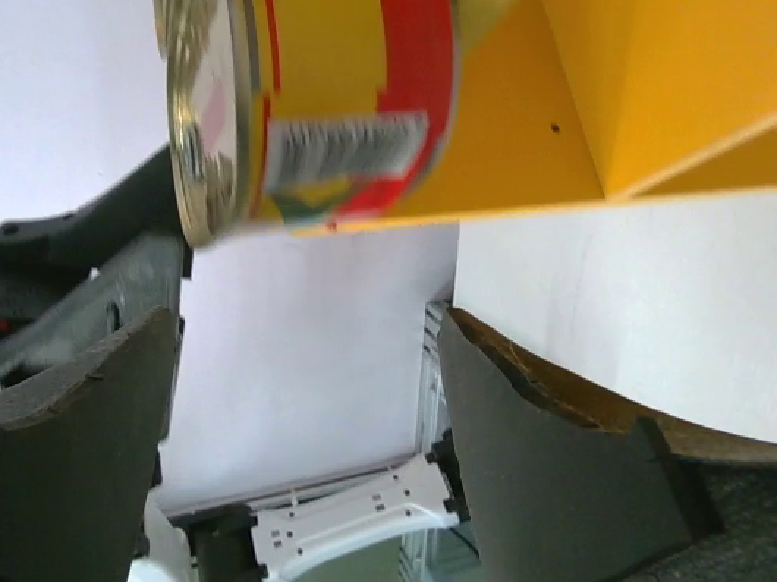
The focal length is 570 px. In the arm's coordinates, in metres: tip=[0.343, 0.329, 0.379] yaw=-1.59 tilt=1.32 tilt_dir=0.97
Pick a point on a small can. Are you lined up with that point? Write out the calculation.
Small can: at (315, 43)
Where the gripper would land, going straight down: right of the image
Gap right in the image ≈ 0.029 m (as if seen from straight overhead; perspective puts the point's pixel left of the landing spot)
Gap up in the image ≈ 0.067 m
Image right, in the arm's axes = (cos(yaw), sin(yaw)) = (cos(-1.59), sin(-1.59)) = (-0.019, -1.000)
Image up, in the arm's axes = (-sin(yaw), cos(yaw)) = (1.000, -0.019)
Move = gap right · image right + gap up · image up = 0.029 · (-0.019, -1.000) + 0.067 · (1.000, -0.019) = (0.066, -0.030) m
New position = tip + move = (0.343, 0.329) + (0.066, -0.030) = (0.409, 0.299) m
Length of the move = √(0.066² + (-0.030)²) = 0.072 m
Lined up (within 0.02 m)? 0.072 ≥ 0.02, so no
